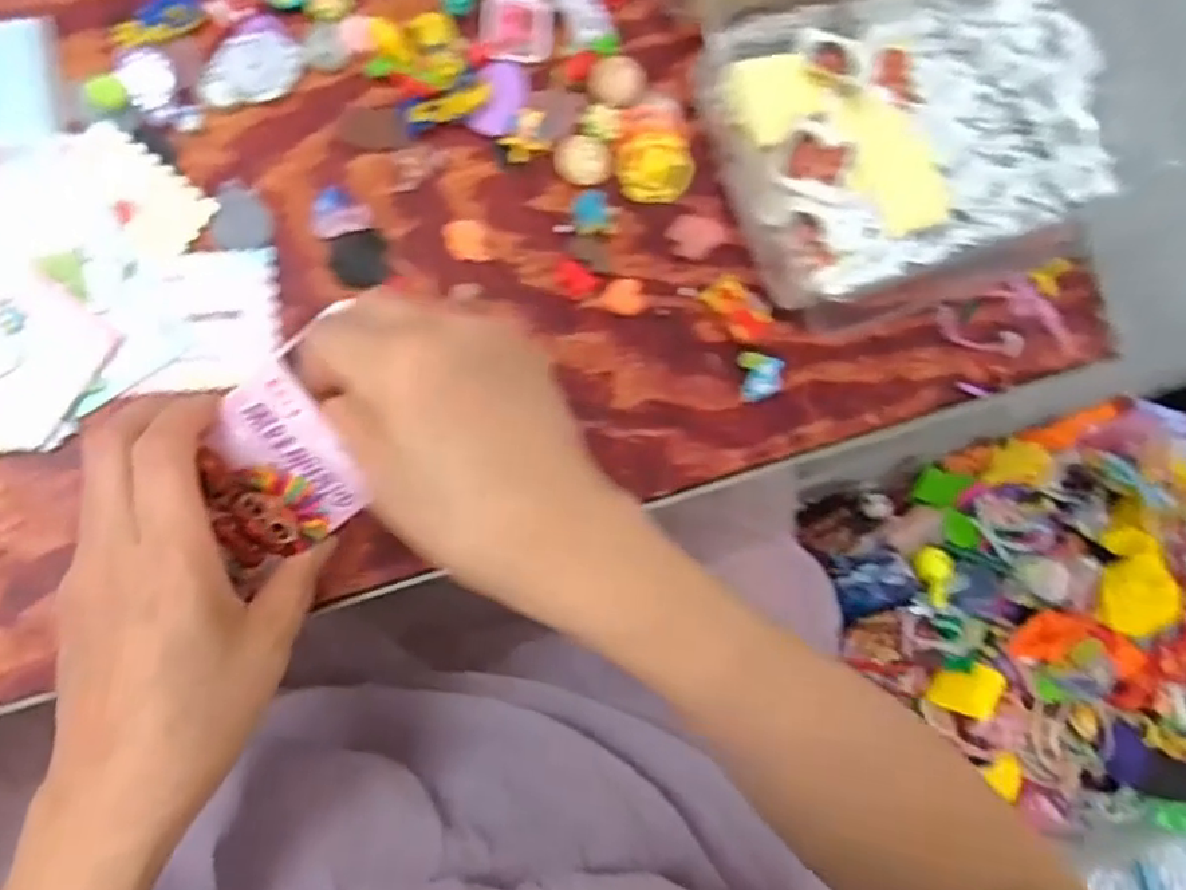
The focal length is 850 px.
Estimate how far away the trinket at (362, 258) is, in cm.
39.2
